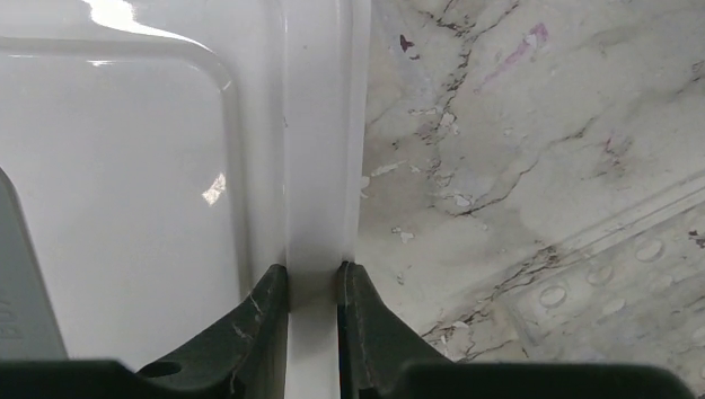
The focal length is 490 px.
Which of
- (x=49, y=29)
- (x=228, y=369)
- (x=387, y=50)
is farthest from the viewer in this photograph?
(x=387, y=50)

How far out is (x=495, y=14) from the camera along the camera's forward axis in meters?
0.14

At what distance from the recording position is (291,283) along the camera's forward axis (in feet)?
0.48

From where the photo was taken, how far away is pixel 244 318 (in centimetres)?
9.7

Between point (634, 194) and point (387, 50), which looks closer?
point (387, 50)

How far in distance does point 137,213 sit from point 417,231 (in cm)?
9.2

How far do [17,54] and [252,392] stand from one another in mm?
109

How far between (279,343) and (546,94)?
0.363 feet

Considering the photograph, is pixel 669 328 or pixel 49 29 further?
pixel 669 328

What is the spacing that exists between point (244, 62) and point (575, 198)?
0.12m

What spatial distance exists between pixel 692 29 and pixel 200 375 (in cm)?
16.5

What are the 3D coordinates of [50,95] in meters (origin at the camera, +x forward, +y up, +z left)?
(0.127, 0.028, 0.080)

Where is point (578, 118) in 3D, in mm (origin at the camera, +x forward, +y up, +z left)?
(158, 26, -72)

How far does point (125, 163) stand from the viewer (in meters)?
0.14

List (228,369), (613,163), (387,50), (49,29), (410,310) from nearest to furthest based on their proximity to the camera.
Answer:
(228,369), (49,29), (387,50), (613,163), (410,310)

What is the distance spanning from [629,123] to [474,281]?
0.08 meters

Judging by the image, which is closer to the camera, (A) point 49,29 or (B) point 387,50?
(A) point 49,29

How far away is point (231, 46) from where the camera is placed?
0.410ft

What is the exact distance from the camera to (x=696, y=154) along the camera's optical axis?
168mm

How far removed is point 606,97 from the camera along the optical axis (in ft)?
0.51

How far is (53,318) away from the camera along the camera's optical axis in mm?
164

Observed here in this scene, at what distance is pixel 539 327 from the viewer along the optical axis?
0.20m

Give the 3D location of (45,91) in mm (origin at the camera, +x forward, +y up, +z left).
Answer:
(127, 28, 81)
